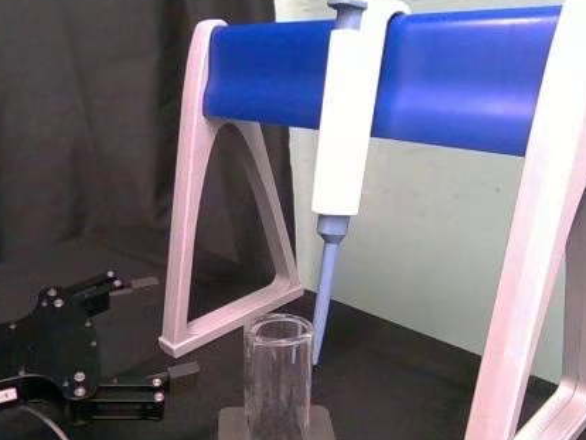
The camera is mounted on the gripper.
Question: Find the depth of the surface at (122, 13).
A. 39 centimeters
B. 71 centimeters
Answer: B

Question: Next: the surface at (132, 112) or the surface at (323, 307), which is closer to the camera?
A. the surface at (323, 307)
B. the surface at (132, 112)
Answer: A

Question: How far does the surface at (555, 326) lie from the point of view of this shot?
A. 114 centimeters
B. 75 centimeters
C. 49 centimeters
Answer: B

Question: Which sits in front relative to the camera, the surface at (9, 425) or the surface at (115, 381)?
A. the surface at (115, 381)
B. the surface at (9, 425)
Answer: A

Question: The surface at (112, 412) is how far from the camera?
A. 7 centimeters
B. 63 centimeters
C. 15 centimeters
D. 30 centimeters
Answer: D

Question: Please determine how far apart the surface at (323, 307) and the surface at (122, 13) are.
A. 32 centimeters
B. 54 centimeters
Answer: B

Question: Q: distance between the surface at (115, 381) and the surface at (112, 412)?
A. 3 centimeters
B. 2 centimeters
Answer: B

